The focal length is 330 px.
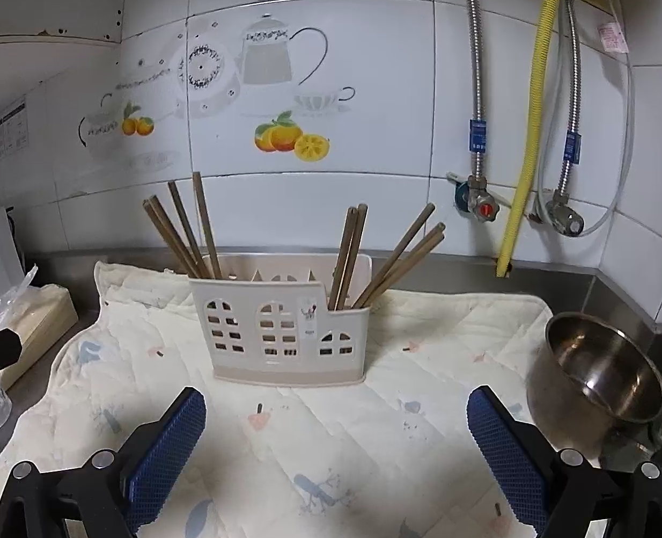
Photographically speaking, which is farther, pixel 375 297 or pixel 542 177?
pixel 542 177

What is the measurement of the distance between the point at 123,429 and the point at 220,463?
0.132 metres

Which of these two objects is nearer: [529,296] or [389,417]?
[389,417]

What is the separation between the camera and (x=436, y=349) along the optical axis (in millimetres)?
430

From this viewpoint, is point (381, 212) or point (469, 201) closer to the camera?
point (469, 201)

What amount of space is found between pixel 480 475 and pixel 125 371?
17.91 inches

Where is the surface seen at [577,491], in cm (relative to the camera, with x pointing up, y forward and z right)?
(-4.9, 4.6, 5.7)

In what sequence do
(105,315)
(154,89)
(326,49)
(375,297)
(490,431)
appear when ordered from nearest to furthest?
1. (490,431)
2. (375,297)
3. (326,49)
4. (154,89)
5. (105,315)

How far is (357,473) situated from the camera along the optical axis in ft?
0.874

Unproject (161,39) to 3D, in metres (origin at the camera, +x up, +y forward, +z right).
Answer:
(0.342, 0.348, -0.245)

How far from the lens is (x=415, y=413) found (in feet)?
1.097

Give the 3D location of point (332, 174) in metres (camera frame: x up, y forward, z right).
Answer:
(0.125, 0.425, 0.002)

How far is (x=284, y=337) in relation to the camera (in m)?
0.346

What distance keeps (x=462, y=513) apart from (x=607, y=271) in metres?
0.442

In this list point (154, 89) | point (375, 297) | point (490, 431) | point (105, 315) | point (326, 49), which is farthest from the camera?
point (105, 315)

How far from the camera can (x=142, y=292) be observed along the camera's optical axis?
0.468m

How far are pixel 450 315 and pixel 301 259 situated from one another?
22.8 cm

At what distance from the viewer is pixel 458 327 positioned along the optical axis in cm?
44.3

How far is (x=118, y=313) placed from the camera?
47.3 cm

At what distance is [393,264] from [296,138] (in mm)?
223

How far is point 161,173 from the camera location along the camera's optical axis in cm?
44.0

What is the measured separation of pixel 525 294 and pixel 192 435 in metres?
0.484

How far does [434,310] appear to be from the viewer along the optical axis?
1.467ft
